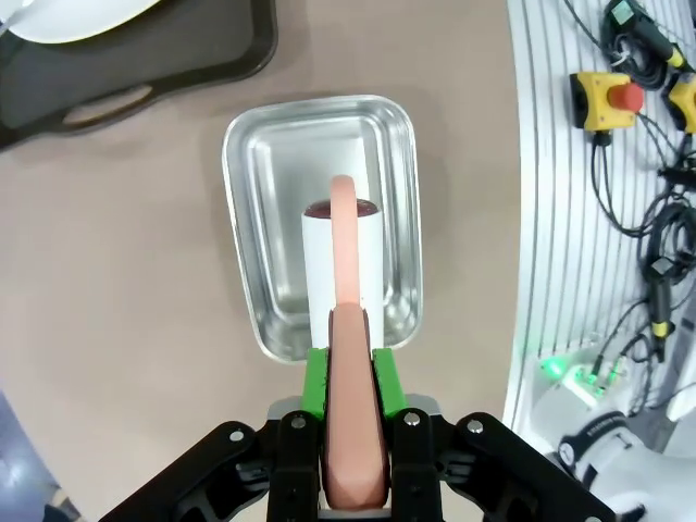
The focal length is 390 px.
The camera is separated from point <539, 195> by 19 inches.
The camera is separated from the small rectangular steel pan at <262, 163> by 12 inches.
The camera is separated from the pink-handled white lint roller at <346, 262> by 6 inches.
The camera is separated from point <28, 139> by 9 inches.
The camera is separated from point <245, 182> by 11 inches.
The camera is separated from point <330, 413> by 4 inches.
